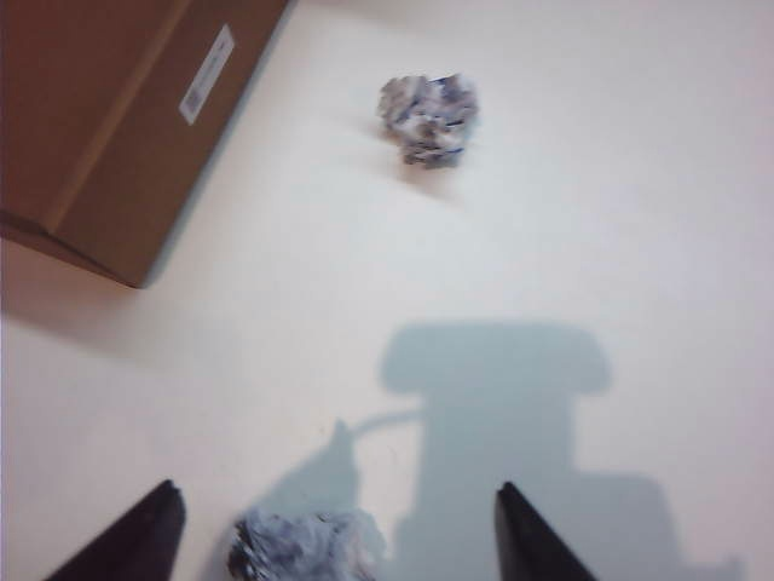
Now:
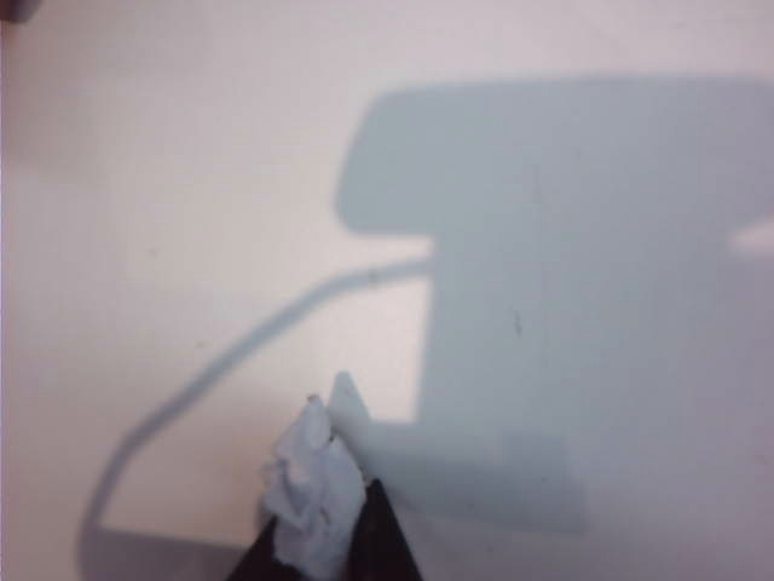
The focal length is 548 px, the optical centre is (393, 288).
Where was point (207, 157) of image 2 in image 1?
[238, 365]
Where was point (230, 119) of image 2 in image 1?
[253, 347]
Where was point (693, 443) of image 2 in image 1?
[474, 518]
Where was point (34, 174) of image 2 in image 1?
[136, 369]
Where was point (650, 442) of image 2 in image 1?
[454, 518]
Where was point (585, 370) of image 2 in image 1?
[424, 480]
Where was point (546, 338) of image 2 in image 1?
[405, 463]
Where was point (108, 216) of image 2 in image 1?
[177, 393]
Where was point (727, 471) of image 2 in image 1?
[490, 532]
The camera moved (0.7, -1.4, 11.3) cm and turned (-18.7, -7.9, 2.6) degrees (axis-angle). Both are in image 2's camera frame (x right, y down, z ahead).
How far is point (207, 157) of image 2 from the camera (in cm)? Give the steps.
In image 1: (238, 365)
Lens distortion: small
Without the rotation = (238, 365) rotated by (18.7, 7.9, -2.6) degrees = (316, 190)
Shift in x = 316 - 207 = 109 px
Pixels from centre = 316 - 393 = -77 px
Depth = (focal length * move right - pixels from centre * move ahead) / shift = (548 * 0.7 - (-77) * 11.3) / 109 = (383.6 - (-870.1)) / 109 = 1253.7 / 109 = 11.5 cm
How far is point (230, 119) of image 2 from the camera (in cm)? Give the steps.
In image 1: (253, 347)
Lens distortion: small
Without the rotation = (253, 347) rotated by (18.7, 7.9, -2.6) degrees = (329, 171)
Shift in x = 329 - 230 = 99 px
Pixels from centre = 329 - 393 = -64 px
Depth = (focal length * move right - pixels from centre * move ahead) / shift = (548 * 0.7 - (-64) * 11.3) / 99 = (383.6 - (-723.2)) / 99 = 1106.8 / 99 = 11.2 cm
